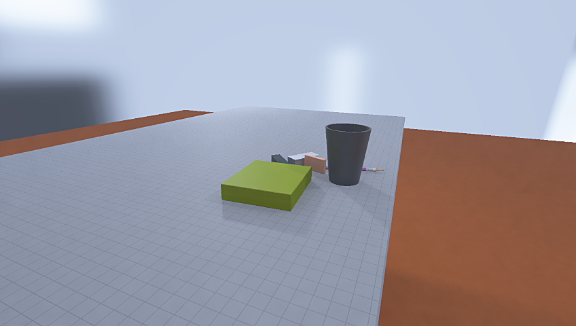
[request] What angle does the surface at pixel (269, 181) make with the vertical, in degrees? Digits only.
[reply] 90
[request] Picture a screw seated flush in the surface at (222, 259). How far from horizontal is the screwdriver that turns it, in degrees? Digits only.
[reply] 90
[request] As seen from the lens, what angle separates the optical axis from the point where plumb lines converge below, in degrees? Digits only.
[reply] 71
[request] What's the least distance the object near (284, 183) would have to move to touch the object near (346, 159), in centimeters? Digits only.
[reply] 3.1
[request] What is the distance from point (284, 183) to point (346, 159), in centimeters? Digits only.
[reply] 12.2
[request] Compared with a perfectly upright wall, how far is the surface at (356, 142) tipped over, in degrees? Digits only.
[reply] 7
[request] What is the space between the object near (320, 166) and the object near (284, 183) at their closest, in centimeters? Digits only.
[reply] 4.3
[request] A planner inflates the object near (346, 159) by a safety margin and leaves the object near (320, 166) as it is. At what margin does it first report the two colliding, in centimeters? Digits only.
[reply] 1.4
